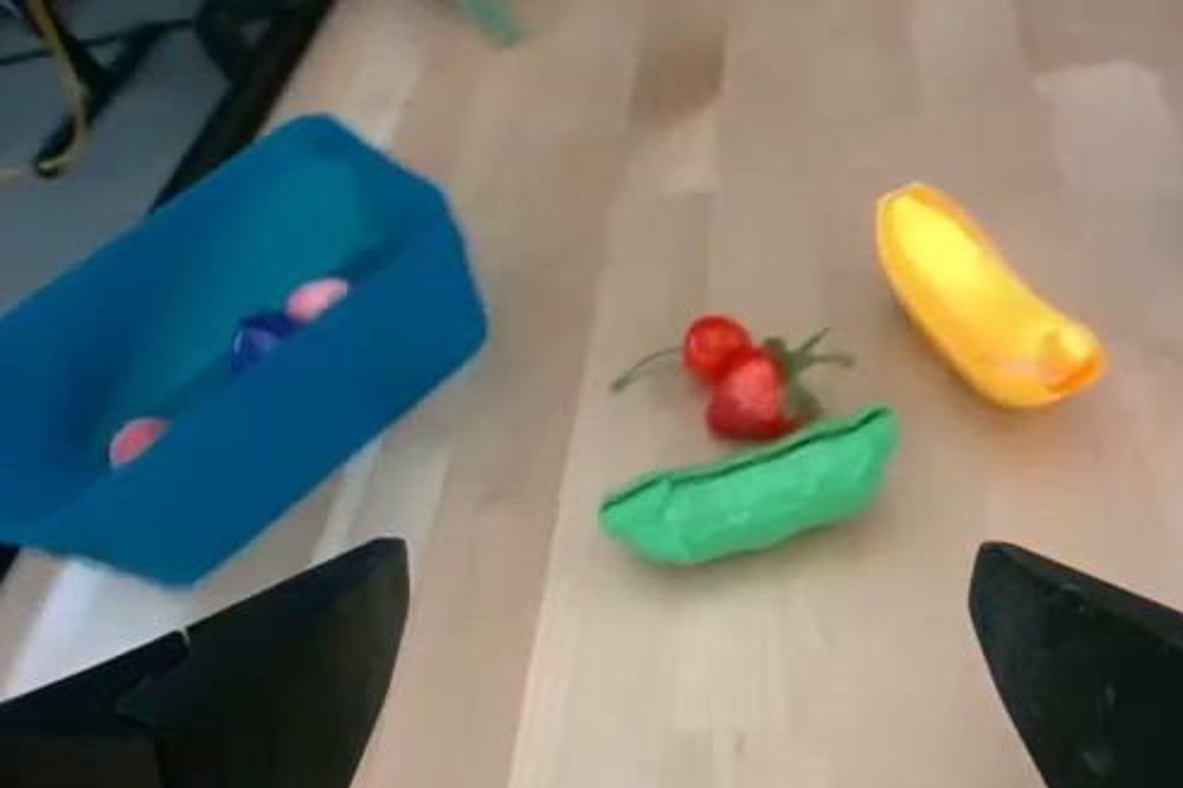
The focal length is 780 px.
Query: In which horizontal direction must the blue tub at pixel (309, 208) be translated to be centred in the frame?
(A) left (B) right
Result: B
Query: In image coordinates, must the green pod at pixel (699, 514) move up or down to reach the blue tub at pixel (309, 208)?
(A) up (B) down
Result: A
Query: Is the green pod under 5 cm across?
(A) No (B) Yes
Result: B
